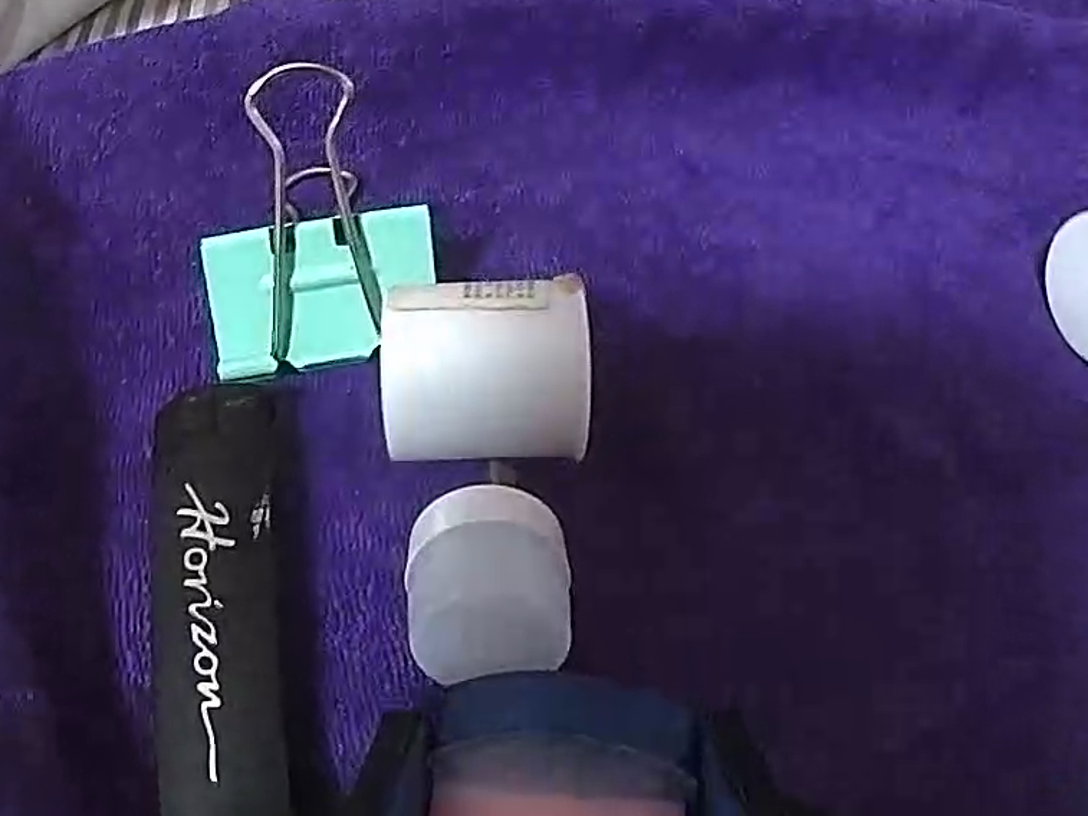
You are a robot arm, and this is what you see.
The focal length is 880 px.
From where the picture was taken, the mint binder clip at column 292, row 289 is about 15 cm away.
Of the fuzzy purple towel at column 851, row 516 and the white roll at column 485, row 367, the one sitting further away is the fuzzy purple towel.
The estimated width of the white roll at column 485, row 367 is 3 cm.
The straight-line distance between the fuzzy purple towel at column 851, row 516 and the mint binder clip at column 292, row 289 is 11 cm.
